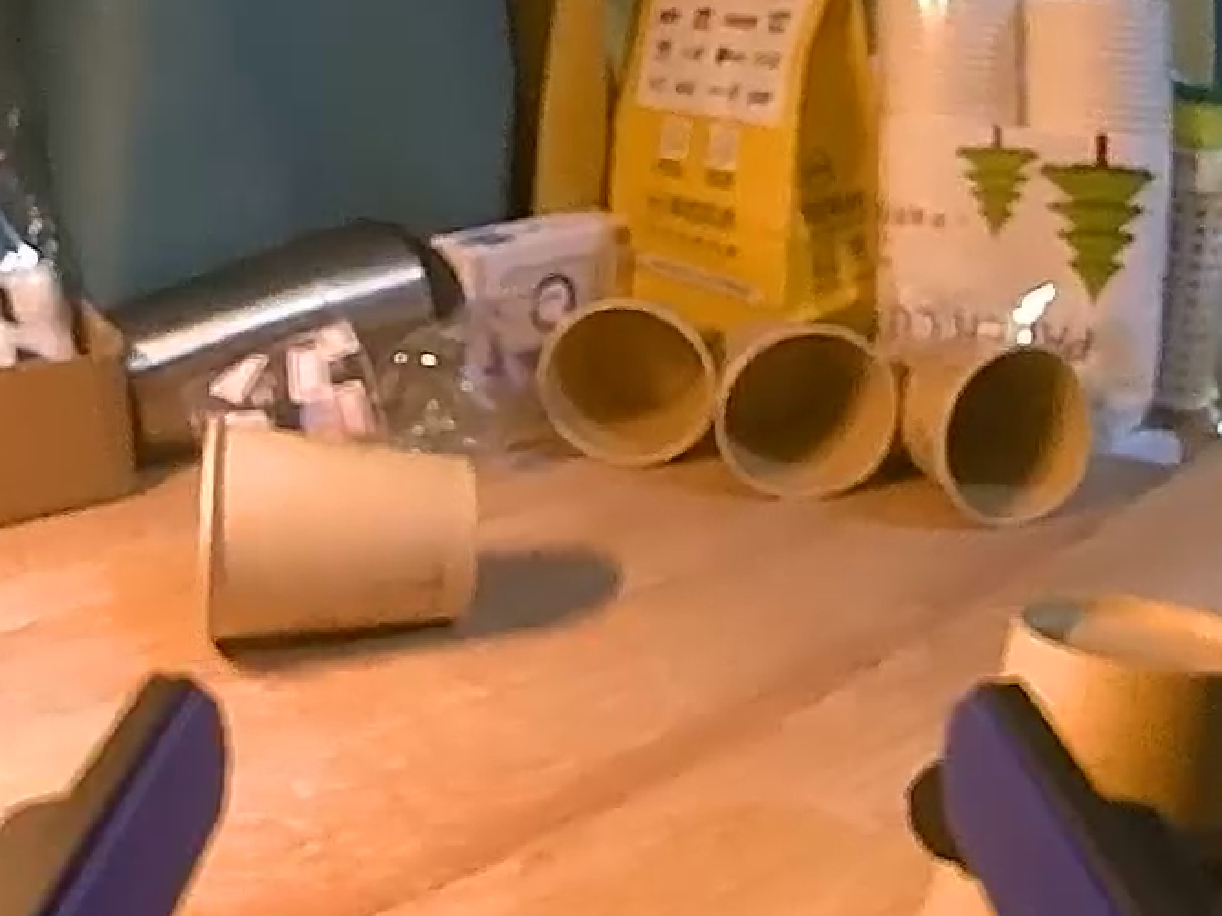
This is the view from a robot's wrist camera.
Set the gripper width for the plain paper cup at (314, 534): how wide is it?

2.2 inches

Guess the length of the plain paper cup at (314, 534).

3.2 inches

Could you estimate how far the plain paper cup at (314, 534) is from the camera?

12.4 inches

